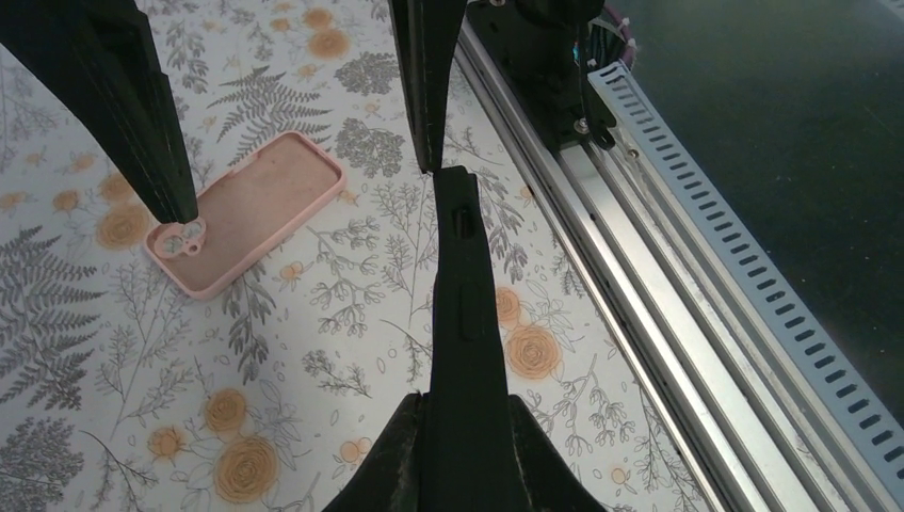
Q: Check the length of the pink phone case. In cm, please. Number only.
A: 15.4
